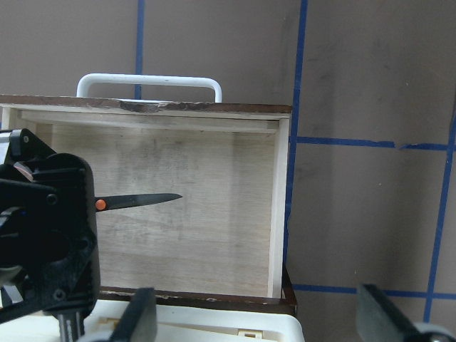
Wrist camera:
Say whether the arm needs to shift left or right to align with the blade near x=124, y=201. left
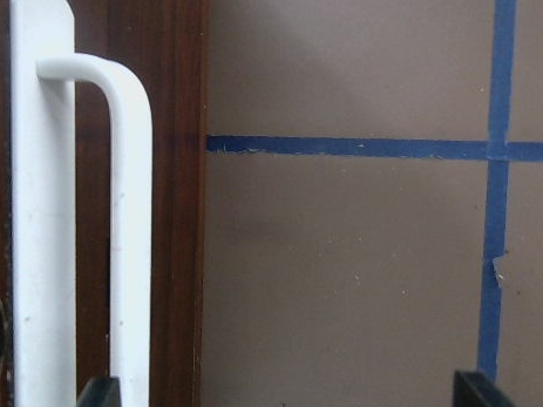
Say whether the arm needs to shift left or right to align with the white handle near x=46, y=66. left
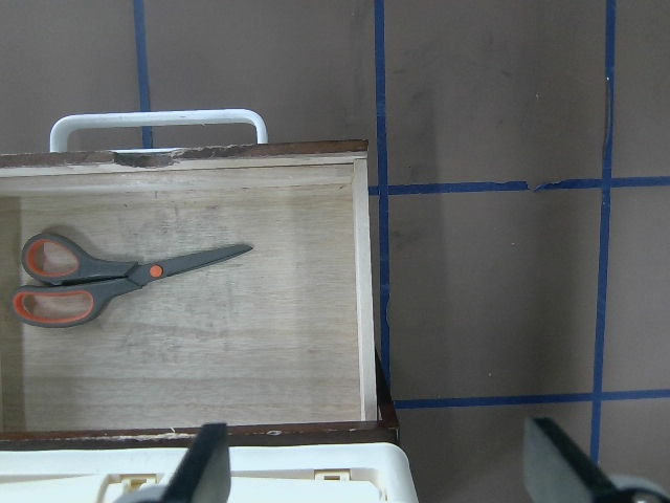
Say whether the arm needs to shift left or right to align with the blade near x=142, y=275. left
